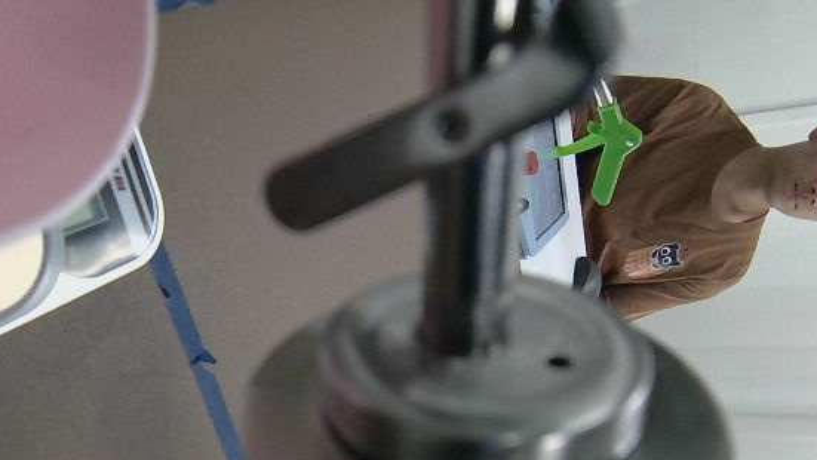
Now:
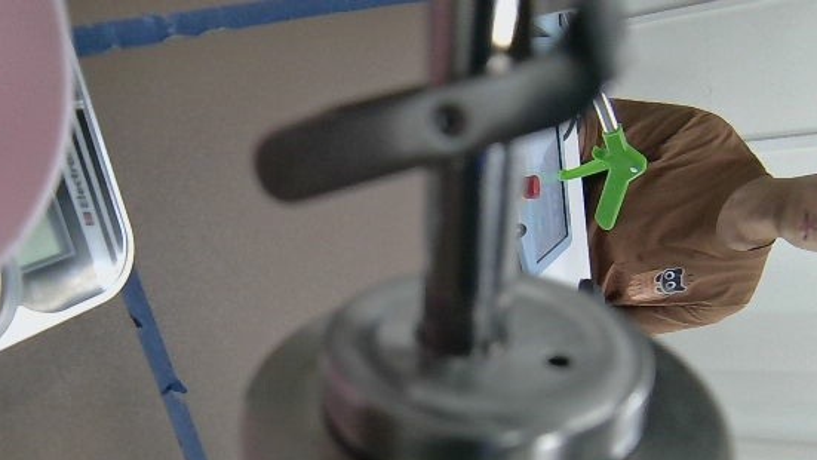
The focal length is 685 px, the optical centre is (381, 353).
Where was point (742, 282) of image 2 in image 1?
[737, 255]
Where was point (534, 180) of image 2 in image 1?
[532, 156]
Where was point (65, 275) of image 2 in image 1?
[100, 240]
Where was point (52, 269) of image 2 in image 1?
[88, 233]
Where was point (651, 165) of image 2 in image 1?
[646, 138]
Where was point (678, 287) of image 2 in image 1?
[674, 262]
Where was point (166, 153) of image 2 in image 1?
[187, 121]
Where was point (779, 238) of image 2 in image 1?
[771, 208]
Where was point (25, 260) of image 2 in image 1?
[66, 223]
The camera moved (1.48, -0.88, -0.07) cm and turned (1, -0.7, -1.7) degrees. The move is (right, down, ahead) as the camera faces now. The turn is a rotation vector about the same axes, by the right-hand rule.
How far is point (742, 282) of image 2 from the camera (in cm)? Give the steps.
Match in image 1: (737, 255)
Lens distortion: small
Corrected for the turn = (737, 255) rotated by (-1, 0.7, 1.7) degrees = (749, 277)
Disparity in x = 749 − 742 = 7 px, too small to triangulate
Depth by eye ≈ 140.5 cm
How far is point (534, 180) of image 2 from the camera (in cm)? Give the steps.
Match in image 1: (532, 156)
Lens distortion: small
Corrected for the turn = (532, 156) rotated by (-1, 0.7, 1.7) degrees = (546, 173)
Disparity in x = 546 − 534 = 12 px
Pixels from centre = 546 − 381 = 165 px
Depth = (focal length × move right − pixels from centre × move ahead) ÷ disparity = (685 × 1.48 − 165 × (-0.07)) ÷ 12 = (1013.8 − (-11.55)) ÷ 12 = 1025.35 ÷ 12 = 85.4 cm
